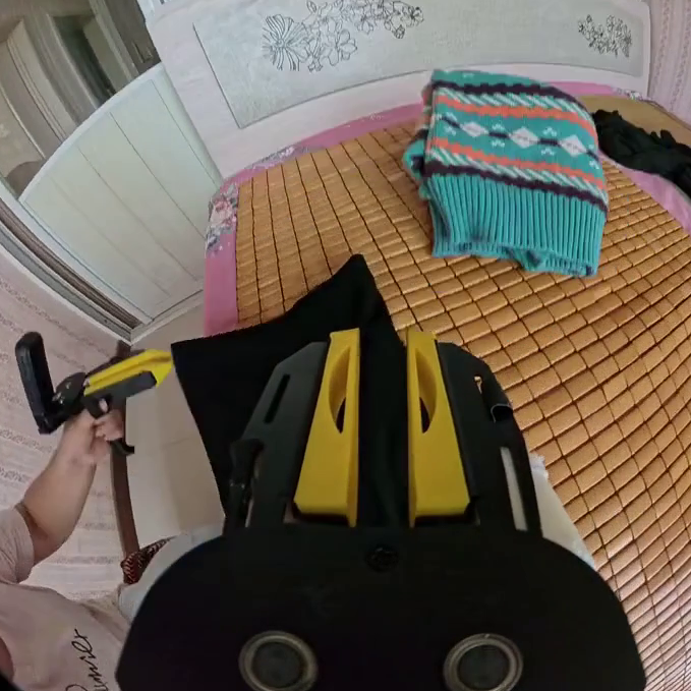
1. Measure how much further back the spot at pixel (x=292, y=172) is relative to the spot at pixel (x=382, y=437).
About 31.8 cm
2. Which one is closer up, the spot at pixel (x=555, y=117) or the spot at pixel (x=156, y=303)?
The spot at pixel (x=555, y=117)
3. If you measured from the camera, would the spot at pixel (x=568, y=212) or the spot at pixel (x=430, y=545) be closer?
The spot at pixel (x=430, y=545)
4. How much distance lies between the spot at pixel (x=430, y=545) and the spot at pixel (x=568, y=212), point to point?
About 38.4 cm
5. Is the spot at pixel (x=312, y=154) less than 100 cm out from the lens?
Yep
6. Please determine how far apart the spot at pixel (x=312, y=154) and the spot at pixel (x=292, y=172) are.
About 8.3 cm
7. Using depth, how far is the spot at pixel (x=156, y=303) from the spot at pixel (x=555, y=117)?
About 157.5 cm
